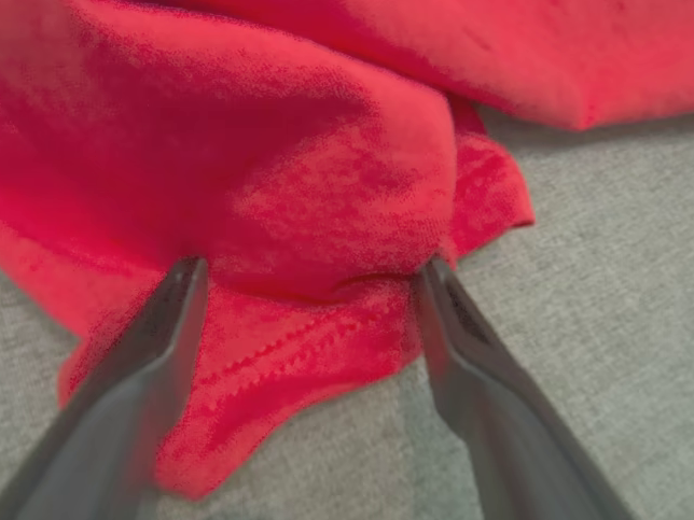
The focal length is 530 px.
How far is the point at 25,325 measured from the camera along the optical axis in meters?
0.093

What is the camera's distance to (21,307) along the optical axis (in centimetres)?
9.4

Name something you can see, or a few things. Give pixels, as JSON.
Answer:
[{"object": "red hem", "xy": [273, 359]}]

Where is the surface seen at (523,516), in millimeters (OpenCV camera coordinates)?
(22, 32, 67)

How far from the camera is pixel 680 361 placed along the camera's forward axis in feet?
0.491

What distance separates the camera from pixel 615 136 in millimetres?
173

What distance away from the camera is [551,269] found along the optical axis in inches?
5.69

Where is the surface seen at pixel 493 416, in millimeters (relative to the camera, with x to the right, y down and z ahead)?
(21, 22, 78)

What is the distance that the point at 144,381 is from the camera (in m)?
0.074

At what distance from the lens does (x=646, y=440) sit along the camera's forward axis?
0.446 feet

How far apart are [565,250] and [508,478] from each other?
0.091 metres

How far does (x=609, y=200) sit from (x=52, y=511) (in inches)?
6.27

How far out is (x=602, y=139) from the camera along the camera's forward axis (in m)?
0.170
